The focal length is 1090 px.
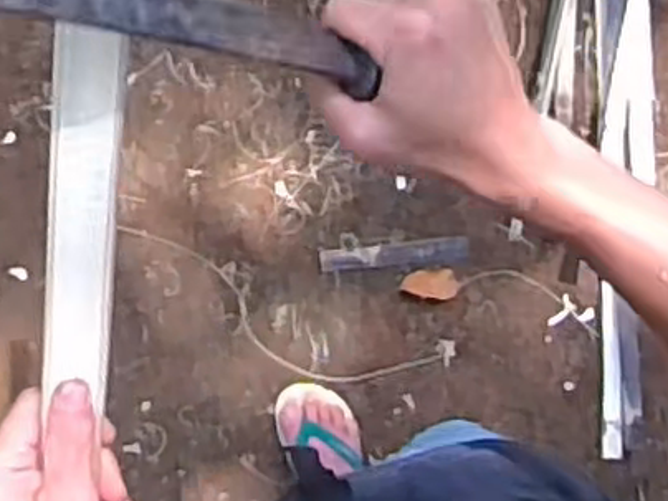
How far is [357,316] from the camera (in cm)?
153.3

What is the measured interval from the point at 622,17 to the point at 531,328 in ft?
1.568

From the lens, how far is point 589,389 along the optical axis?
1.516 m

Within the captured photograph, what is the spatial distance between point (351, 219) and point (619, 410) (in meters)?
0.464

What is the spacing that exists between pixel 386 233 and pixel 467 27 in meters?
1.056

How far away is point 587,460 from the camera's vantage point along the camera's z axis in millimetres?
1511

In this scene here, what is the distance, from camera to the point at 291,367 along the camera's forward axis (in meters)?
1.520

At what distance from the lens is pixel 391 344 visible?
152.7cm

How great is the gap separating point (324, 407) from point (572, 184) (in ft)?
3.326

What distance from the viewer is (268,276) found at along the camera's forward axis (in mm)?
1551

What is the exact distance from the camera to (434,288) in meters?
1.543

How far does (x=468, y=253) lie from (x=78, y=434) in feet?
3.486

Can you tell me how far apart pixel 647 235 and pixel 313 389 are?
40.77 inches

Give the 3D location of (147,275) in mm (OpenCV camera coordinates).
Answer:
(-260, 35, 1547)

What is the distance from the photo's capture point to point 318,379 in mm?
1516

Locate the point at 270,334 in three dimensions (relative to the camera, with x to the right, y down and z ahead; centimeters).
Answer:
(-8.8, 11.9, 153.2)

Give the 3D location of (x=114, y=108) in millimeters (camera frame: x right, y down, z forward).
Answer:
(-96, -62, 483)

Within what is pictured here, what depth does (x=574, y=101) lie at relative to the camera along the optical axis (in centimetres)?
157.0

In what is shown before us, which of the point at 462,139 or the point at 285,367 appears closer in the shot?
the point at 462,139
